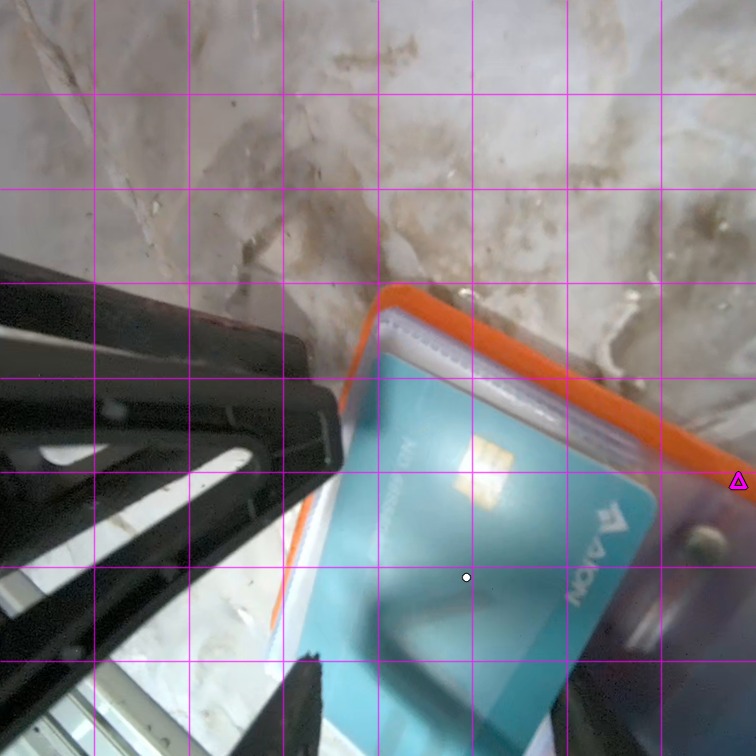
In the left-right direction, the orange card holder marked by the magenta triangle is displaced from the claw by 1.9 in to the right.
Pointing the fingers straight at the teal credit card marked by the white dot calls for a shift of 0.2 in to the right and 0.9 in up.
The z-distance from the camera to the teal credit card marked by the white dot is 3.4 in.
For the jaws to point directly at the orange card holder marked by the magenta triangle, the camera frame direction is up.
